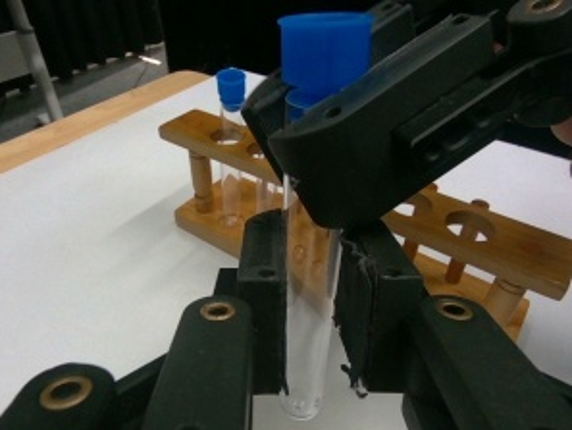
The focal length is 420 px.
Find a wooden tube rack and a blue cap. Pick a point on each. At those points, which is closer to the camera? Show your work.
Wooden tube rack: at (528, 255), depth ≈ 18.2 cm
Blue cap: at (326, 37), depth ≈ 6.1 cm
Depths: 6.1 < 18.2
Answer: blue cap
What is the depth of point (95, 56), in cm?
221.3
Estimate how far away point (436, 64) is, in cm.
6.8
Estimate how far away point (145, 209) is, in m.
0.345
